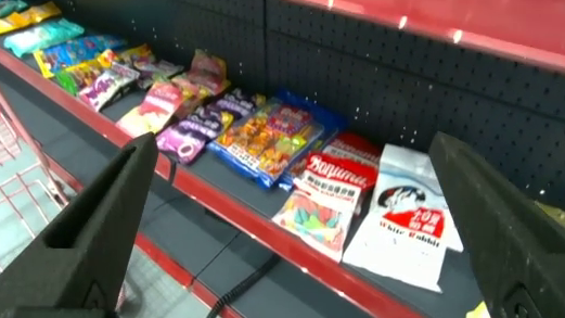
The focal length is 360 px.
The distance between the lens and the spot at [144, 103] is 805 mm.
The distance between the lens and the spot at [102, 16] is 1120 mm.
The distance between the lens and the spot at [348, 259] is 548 mm.
